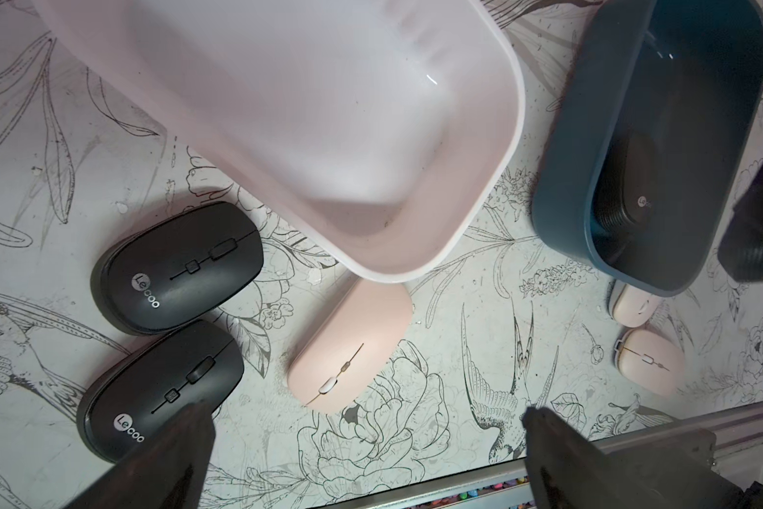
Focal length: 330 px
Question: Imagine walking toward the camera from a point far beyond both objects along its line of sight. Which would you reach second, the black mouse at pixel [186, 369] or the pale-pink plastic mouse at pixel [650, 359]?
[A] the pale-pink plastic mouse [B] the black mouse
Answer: [B]

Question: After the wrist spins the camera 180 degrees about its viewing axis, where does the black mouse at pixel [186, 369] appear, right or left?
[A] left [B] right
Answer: [B]

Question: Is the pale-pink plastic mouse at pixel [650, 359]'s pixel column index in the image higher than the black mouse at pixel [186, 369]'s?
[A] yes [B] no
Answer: [A]

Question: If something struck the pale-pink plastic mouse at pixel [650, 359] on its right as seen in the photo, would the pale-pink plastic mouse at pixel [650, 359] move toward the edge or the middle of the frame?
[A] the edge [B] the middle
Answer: [B]

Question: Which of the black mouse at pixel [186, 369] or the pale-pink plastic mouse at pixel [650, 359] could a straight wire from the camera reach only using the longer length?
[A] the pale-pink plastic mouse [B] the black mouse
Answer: [A]

